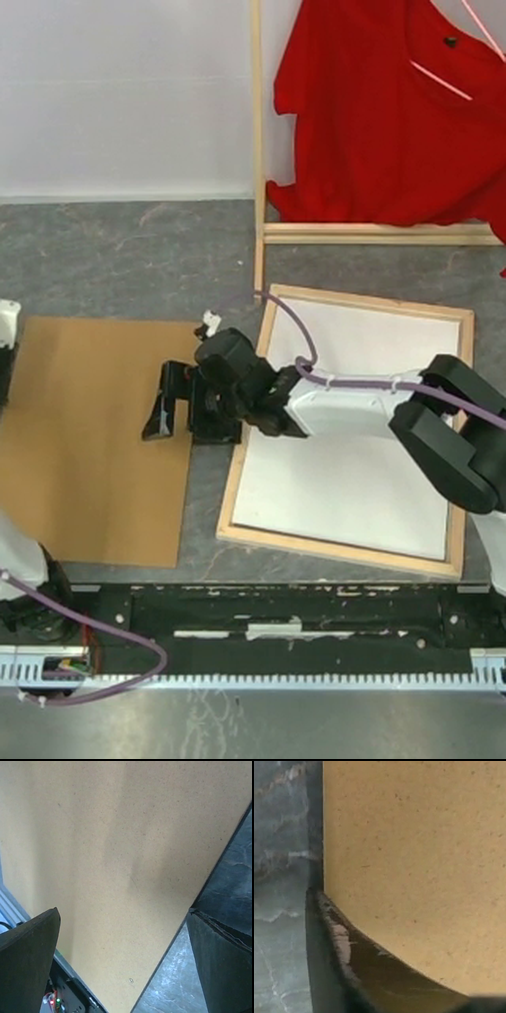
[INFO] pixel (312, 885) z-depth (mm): 148
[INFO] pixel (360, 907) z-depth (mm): 150
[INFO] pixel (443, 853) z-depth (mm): 139
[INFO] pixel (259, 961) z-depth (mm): 165
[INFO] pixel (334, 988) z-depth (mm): 83
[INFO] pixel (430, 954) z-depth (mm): 158
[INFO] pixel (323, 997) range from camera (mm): 100
